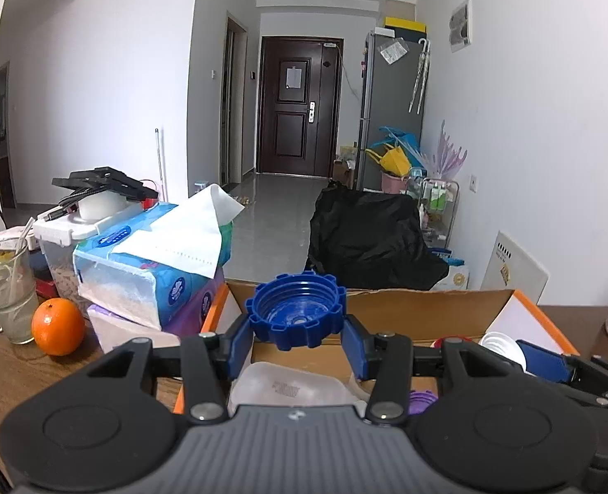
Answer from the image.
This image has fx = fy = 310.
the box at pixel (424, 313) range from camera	30 cm
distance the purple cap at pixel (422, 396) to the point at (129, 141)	283 cm
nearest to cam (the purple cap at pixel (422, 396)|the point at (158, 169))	the purple cap at pixel (422, 396)
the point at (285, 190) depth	374 cm
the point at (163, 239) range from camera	23 cm
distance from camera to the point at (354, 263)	130 cm
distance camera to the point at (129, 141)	229 cm
